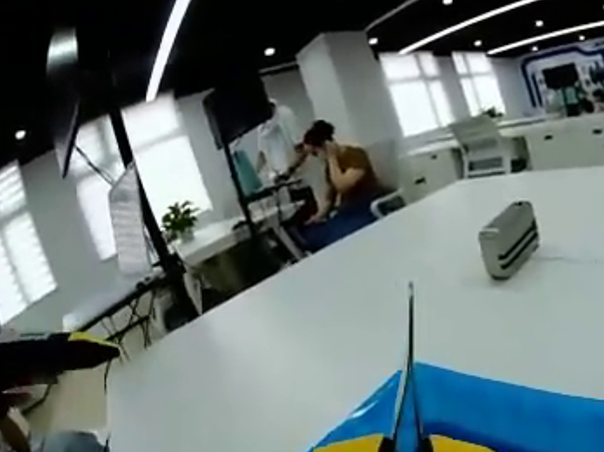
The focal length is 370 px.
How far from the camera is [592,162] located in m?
1.868

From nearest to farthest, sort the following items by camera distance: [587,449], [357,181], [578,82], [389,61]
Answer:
[587,449] → [357,181] → [578,82] → [389,61]

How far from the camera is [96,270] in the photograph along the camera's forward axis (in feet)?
12.503

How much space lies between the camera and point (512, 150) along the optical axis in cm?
255.0

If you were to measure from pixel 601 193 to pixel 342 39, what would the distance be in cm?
393.4

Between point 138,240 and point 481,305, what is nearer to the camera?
point 481,305

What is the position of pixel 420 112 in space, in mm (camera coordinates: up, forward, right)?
(1812, 5331, 1757)

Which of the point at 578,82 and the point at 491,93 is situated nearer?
the point at 578,82

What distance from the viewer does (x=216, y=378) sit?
44.3 centimetres

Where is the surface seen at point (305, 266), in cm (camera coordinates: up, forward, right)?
(-8.8, 79.3, 0.7)

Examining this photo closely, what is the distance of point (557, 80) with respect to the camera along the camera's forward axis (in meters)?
4.015

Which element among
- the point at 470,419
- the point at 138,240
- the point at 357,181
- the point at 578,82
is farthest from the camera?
the point at 578,82

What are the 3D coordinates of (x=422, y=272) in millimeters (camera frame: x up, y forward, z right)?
(-69, 523, 178)

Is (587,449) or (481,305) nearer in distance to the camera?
(587,449)

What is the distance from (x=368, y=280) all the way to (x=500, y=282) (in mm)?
223

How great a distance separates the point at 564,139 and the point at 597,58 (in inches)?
168.20

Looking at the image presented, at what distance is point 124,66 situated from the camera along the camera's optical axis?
10.819 feet

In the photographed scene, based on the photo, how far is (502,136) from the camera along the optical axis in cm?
251.4

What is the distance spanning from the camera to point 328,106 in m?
4.135

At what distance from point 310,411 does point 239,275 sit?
8.418ft

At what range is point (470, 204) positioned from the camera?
805 millimetres

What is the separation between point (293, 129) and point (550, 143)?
6.102 ft

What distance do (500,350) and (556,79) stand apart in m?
5.506
